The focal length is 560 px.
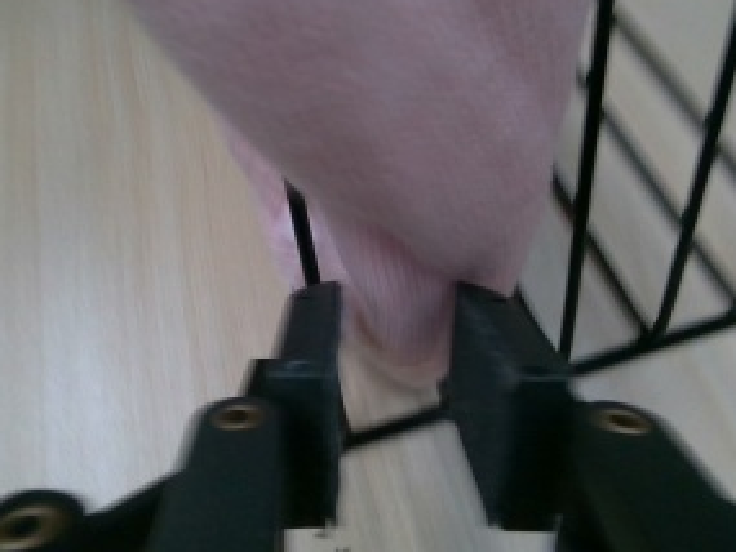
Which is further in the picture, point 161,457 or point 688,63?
point 688,63

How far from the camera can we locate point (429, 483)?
0.151 metres

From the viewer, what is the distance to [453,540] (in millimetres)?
144

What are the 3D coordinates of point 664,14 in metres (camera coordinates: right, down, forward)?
(0.127, -0.112, 0.247)

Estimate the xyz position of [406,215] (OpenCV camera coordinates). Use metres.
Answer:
(0.007, -0.010, 0.097)

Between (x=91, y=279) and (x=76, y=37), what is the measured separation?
0.384ft

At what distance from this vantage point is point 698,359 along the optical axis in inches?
6.78

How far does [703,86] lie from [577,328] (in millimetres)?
125

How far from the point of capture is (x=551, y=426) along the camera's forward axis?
7.3cm

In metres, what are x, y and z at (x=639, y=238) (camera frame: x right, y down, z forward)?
(0.090, -0.012, 0.191)

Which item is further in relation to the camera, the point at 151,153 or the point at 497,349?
the point at 151,153

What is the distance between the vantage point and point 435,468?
0.153 metres

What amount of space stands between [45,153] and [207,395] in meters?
0.113

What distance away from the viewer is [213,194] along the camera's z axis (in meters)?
0.192

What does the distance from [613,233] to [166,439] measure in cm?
15.5

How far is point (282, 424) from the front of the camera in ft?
0.223

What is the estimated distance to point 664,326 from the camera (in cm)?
17.4

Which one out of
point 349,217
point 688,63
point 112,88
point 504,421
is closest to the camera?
point 504,421

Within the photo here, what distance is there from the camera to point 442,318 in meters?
0.109

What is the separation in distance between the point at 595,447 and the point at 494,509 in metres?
0.019

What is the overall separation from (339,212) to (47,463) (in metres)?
0.115

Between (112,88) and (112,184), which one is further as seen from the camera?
(112,88)

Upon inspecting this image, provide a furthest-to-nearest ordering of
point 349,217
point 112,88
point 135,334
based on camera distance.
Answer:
1. point 112,88
2. point 135,334
3. point 349,217
